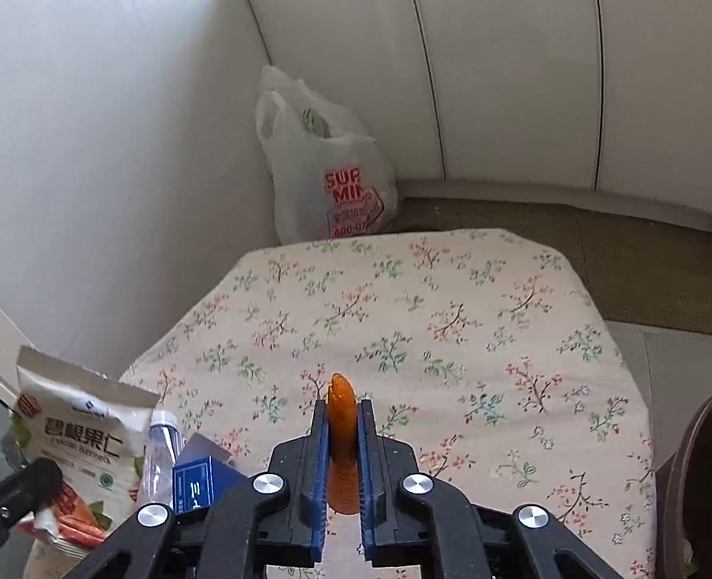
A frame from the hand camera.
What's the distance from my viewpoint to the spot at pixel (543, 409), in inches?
Looks like 11.3 in.
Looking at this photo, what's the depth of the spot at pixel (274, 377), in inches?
It's about 15.0 in away.
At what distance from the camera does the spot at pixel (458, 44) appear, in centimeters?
The depth is 68.3 cm.
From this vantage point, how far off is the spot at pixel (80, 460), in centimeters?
Around 12.8 cm.
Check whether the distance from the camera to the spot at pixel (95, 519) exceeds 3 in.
Yes.
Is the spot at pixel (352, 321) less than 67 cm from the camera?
Yes.
